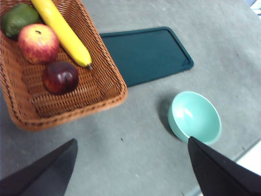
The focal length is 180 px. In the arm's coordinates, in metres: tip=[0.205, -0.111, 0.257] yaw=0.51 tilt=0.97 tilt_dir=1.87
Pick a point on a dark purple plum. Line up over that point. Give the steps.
Dark purple plum: pixel (60, 77)
Where the gripper would land: (93, 190)
Error right in the picture ~ -0.084 m
Error up in the picture ~ 0.163 m
Picture right, in the arm's axes = (cos(yaw), sin(yaw)) = (cos(0.51), sin(0.51)) = (0.873, 0.488)
Picture up, in the arm's axes = (-sin(yaw), cos(yaw)) = (-0.488, 0.873)
Move = error right * picture right + error up * picture up = -0.084 * (0.873, 0.488) + 0.163 * (-0.488, 0.873) = (-0.153, 0.101) m
New position = tip + move = (0.205, -0.111) + (-0.153, 0.101) = (0.052, -0.010) m
Distance to move = sqrt((-0.153)**2 + 0.101**2) = 0.183 m
Already lined up (within 0.02 m)? 0.183 >= 0.02, so no
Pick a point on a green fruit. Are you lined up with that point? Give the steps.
Green fruit: pixel (18, 18)
Where the gripper would land: (93, 190)
Error right in the picture ~ -0.182 m
Error up in the picture ~ 0.277 m
Picture right, in the arm's axes = (cos(yaw), sin(yaw)) = (cos(0.51), sin(0.51)) = (0.873, 0.488)
Picture up, in the arm's axes = (-sin(yaw), cos(yaw)) = (-0.488, 0.873)
Move = error right * picture right + error up * picture up = -0.182 * (0.873, 0.488) + 0.277 * (-0.488, 0.873) = (-0.294, 0.153) m
New position = tip + move = (0.205, -0.111) + (-0.294, 0.153) = (-0.089, 0.042) m
Distance to move = sqrt((-0.294)**2 + 0.153**2) = 0.331 m
Lined up (within 0.02 m)? 0.331 >= 0.02, so no
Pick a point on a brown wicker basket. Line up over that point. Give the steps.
Brown wicker basket: pixel (104, 87)
Where the gripper would land: (93, 190)
Error right in the picture ~ -0.003 m
Error up in the picture ~ 0.191 m
Picture right, in the arm's axes = (cos(yaw), sin(yaw)) = (cos(0.51), sin(0.51)) = (0.873, 0.488)
Picture up, in the arm's axes = (-sin(yaw), cos(yaw)) = (-0.488, 0.873)
Move = error right * picture right + error up * picture up = -0.003 * (0.873, 0.488) + 0.191 * (-0.488, 0.873) = (-0.096, 0.165) m
New position = tip + move = (0.205, -0.111) + (-0.096, 0.165) = (0.109, 0.054) m
Distance to move = sqrt((-0.096)**2 + 0.165**2) = 0.191 m
Already lined up (within 0.02 m)? 0.191 >= 0.02, so no
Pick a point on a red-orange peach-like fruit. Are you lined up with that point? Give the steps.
Red-orange peach-like fruit: pixel (38, 43)
Where the gripper would land: (93, 190)
Error right in the picture ~ -0.131 m
Error up in the picture ~ 0.219 m
Picture right, in the arm's axes = (cos(yaw), sin(yaw)) = (cos(0.51), sin(0.51)) = (0.873, 0.488)
Picture up, in the arm's axes = (-sin(yaw), cos(yaw)) = (-0.488, 0.873)
Move = error right * picture right + error up * picture up = -0.131 * (0.873, 0.488) + 0.219 * (-0.488, 0.873) = (-0.221, 0.127) m
New position = tip + move = (0.205, -0.111) + (-0.221, 0.127) = (-0.016, 0.016) m
Distance to move = sqrt((-0.221)**2 + 0.127**2) = 0.255 m
Lined up (within 0.02 m)? 0.255 >= 0.02, so no
